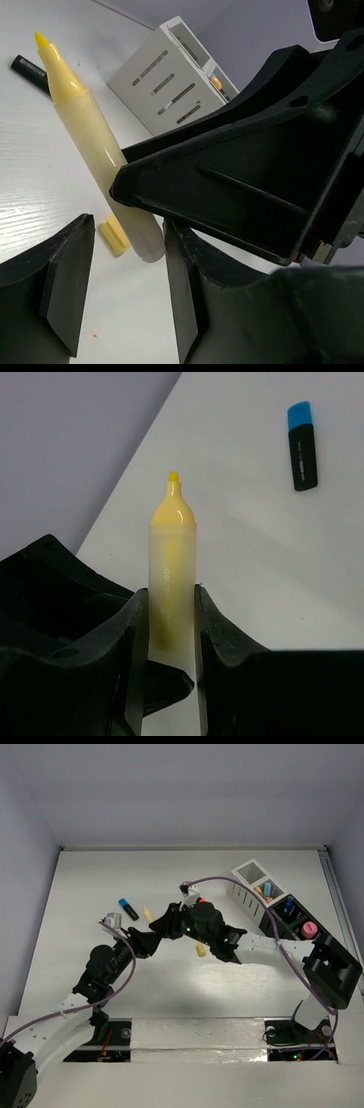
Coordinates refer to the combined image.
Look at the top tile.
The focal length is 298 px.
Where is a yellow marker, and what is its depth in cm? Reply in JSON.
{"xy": [88, 129], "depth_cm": 11.9}
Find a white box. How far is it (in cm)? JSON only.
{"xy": [159, 67], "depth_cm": 44.7}
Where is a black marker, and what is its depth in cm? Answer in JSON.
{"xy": [31, 69], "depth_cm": 36.6}
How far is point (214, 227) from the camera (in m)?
0.123
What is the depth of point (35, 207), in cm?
30.1
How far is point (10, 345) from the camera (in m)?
0.061
